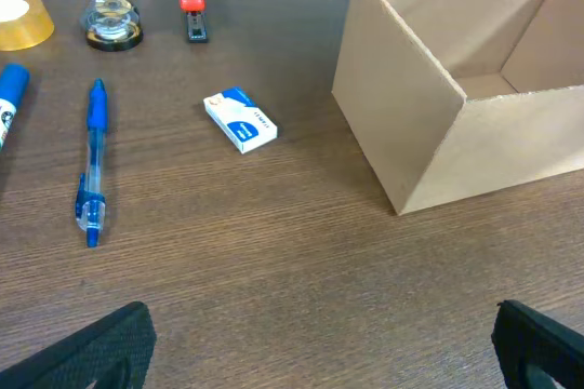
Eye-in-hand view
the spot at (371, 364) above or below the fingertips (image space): below
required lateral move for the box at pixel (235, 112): left
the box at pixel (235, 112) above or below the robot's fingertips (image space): above
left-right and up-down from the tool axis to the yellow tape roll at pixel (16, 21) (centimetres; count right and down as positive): [-24.6, -7.5]
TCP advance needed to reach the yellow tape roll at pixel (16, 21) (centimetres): 23.7
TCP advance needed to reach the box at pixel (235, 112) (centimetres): 18.6
